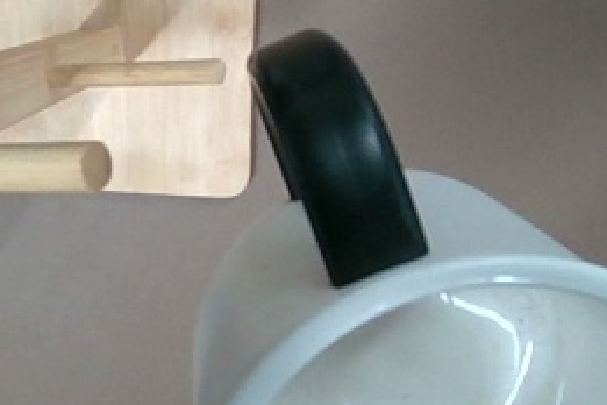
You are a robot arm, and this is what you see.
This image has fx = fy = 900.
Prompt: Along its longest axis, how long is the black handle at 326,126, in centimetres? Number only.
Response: 4

